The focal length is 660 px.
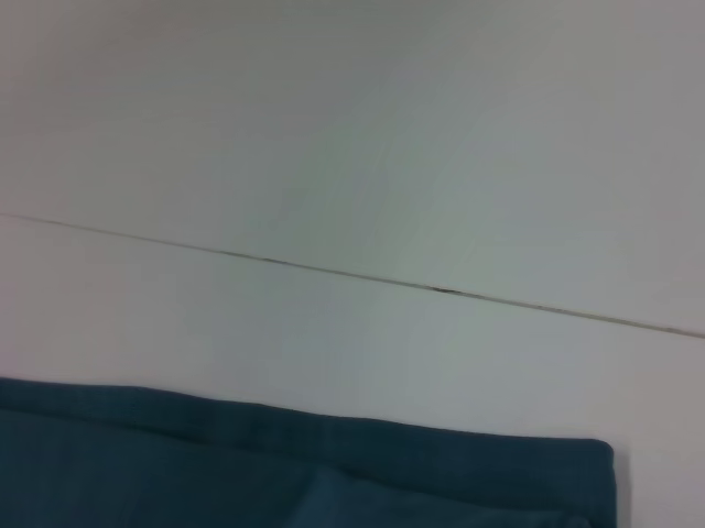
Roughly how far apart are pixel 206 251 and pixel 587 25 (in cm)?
34.0

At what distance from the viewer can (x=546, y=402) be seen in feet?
1.02

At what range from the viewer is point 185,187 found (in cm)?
47.5

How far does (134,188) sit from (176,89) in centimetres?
13.1

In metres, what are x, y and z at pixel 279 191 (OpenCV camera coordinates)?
(-0.055, -0.050, 0.453)

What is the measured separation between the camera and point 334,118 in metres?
0.50

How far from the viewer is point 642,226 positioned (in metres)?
0.37

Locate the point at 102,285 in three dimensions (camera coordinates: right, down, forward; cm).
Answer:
(-16.0, 1.2, 41.9)

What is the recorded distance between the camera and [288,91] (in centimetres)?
54.1

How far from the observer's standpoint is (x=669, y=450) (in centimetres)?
28.5

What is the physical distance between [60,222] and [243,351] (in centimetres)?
20.0

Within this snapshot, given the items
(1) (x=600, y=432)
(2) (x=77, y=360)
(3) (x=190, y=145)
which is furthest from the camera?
(3) (x=190, y=145)

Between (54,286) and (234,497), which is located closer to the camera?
(234,497)

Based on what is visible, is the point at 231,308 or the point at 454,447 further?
the point at 231,308

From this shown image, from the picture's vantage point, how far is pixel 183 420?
1.109 ft

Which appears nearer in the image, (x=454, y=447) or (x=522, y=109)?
(x=454, y=447)

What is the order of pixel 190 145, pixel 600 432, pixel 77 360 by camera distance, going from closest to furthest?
pixel 600 432
pixel 77 360
pixel 190 145

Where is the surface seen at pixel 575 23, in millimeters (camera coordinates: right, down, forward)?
(169, -190, 527)

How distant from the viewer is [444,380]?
327 mm

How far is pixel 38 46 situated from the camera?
0.70m

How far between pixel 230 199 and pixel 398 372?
0.19m

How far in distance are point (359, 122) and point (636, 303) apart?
24.2 centimetres

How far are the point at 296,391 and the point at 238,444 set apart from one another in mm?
38
